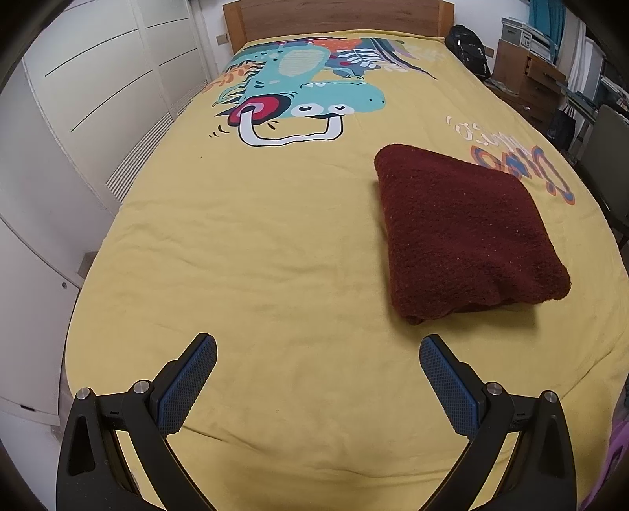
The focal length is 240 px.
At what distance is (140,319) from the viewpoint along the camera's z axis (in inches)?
11.55

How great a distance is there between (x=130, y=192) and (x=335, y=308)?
1.971 ft

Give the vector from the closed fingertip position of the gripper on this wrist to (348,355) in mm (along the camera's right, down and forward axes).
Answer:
(35, 65, 122)

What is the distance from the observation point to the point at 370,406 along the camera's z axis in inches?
8.76

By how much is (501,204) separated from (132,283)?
1.875ft

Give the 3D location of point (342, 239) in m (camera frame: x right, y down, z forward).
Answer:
(0.035, -0.034, 0.322)

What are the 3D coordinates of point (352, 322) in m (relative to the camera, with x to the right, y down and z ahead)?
(0.041, 0.065, 0.271)

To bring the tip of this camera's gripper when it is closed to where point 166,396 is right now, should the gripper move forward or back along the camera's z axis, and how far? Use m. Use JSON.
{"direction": "back", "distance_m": 0.069}

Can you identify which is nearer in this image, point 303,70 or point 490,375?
point 490,375

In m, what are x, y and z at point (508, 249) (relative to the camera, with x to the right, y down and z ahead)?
(0.224, -0.019, 0.217)

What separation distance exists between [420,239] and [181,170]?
515 millimetres

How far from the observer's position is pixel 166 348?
0.877 feet

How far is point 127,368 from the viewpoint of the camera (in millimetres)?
255

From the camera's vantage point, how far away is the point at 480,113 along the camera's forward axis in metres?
0.533

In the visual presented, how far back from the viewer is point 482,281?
0.672 feet

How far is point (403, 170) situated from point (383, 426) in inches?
11.73

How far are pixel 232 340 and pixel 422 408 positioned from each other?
0.764 feet

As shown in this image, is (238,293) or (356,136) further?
(356,136)

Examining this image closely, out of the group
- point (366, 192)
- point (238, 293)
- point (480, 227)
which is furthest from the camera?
point (366, 192)

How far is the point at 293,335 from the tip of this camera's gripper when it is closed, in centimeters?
14.7

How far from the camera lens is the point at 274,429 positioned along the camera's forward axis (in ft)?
0.705

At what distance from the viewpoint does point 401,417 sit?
0.211 meters

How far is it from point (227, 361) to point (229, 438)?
96 millimetres

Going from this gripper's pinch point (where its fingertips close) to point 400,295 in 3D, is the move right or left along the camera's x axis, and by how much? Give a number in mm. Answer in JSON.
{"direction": "right", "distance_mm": 86}

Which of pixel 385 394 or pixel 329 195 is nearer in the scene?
pixel 385 394

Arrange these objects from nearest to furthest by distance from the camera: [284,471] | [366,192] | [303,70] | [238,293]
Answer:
[284,471] < [238,293] < [366,192] < [303,70]

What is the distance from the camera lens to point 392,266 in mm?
252
